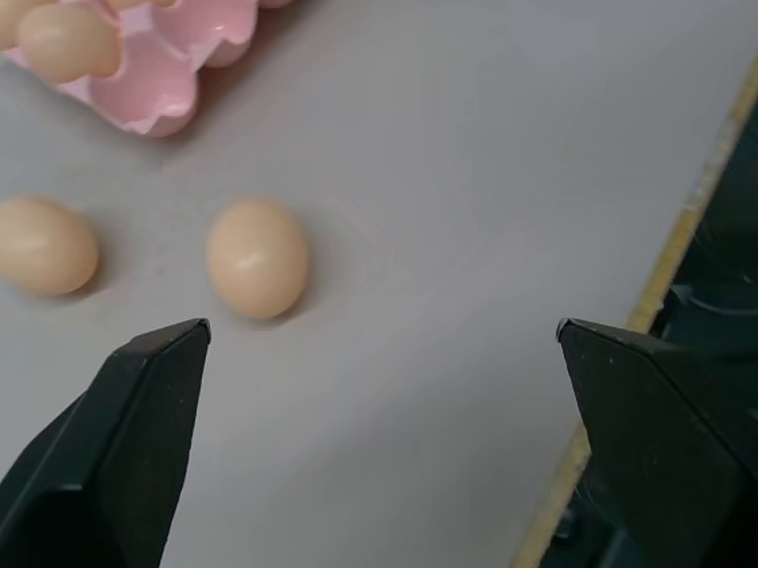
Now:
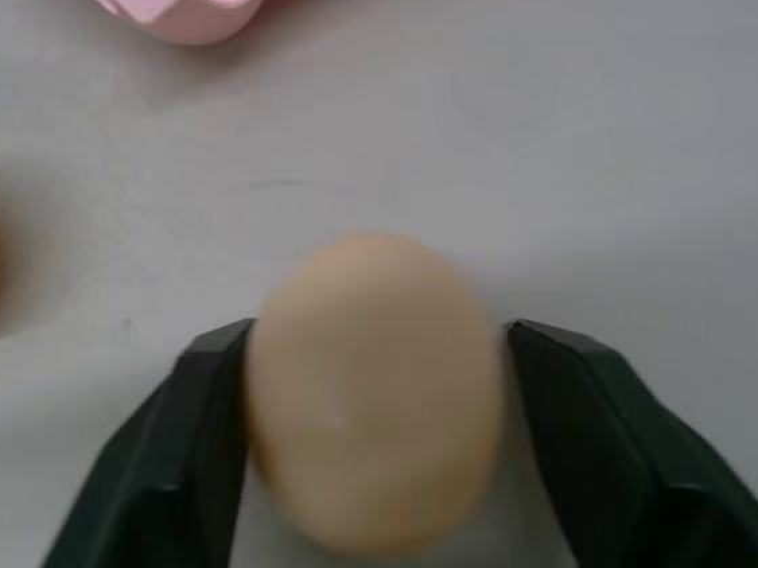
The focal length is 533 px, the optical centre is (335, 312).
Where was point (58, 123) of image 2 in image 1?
[109, 187]
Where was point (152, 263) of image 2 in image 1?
[168, 240]
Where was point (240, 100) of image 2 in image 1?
[195, 157]
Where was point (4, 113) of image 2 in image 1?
[82, 189]
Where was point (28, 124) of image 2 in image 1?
[95, 191]
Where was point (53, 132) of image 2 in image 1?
[107, 192]
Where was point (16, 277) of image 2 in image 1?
[107, 261]
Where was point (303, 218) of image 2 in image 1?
[234, 205]
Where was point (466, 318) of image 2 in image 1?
[297, 224]
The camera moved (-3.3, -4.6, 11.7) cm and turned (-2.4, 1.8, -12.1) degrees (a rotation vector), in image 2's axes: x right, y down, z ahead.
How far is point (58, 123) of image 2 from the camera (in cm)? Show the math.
In image 1: (109, 187)
Lens distortion: small
Without the rotation = (109, 187) rotated by (2.4, -1.8, 12.1) degrees = (121, 114)
Parallax in x = 121 - 58 = 63 px
Pixels from centre = 121 - 335 = -214 px
Depth = (focal length * move right - pixels from centre * move ahead) / parallax = (533 * (-3.3) - (-214) * 11.7) / 63 = (-1758.9 - (-2503.8)) / 63 = 744.9 / 63 = 11.8 cm
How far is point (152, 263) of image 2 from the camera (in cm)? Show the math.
In image 1: (168, 240)
Lens distortion: small
Without the rotation = (168, 240) rotated by (2.4, -1.8, 12.1) degrees = (170, 181)
Parallax in y = 181 - 263 = -82 px
Pixels from centre = 181 - 312 = -131 px
Depth = (focal length * move down - pixels from centre * move ahead) / parallax = (533 * (-4.6) - (-131) * 11.7) / (-82) = (-2451.8 - (-1532.7)) / (-82) = -919.1 / (-82) = 11.2 cm
